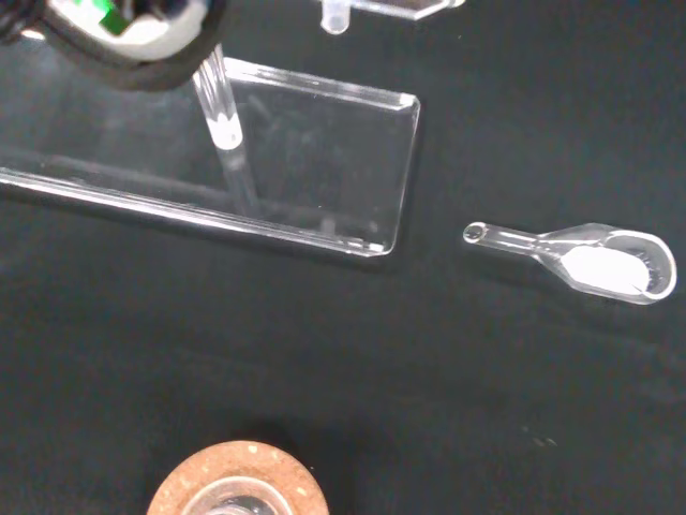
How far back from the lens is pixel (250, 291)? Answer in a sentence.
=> From where the picture was taken, pixel (250, 291) is about 33 centimeters away.
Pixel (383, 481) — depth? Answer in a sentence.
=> The camera sees pixel (383, 481) at a depth of 31 centimeters.
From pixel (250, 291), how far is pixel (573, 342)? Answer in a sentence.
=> The distance from pixel (250, 291) to pixel (573, 342) is 17 centimeters.
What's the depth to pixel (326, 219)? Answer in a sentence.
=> Looking through the camera, pixel (326, 219) is about 35 centimeters away.
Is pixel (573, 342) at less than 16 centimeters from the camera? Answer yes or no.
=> No
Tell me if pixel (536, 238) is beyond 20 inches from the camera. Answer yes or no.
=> No
